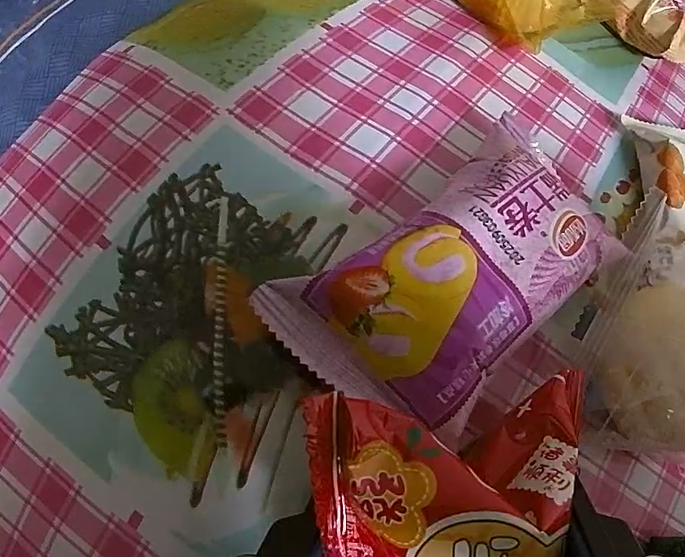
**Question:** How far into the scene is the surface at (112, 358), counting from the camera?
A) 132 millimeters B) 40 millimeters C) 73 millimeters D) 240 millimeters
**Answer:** A

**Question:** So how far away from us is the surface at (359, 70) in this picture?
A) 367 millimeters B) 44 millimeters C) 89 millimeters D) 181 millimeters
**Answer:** D

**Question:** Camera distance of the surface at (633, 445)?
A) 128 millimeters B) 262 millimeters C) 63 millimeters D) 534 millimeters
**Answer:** A

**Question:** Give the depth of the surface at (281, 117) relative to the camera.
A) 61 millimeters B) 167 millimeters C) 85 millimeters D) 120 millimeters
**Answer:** B

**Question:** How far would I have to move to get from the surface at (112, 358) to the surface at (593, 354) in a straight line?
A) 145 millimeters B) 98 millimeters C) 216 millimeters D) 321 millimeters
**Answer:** A

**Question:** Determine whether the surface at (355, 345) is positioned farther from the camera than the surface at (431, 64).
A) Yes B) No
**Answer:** B

